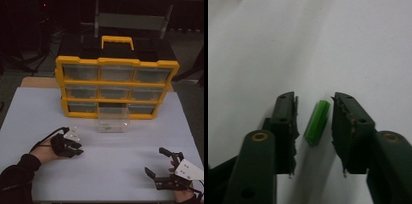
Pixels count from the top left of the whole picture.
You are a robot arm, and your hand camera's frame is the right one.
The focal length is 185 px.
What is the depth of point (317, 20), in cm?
13.6
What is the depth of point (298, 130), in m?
0.11
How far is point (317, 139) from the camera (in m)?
0.11
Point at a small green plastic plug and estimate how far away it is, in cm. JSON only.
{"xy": [317, 122], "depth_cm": 10.8}
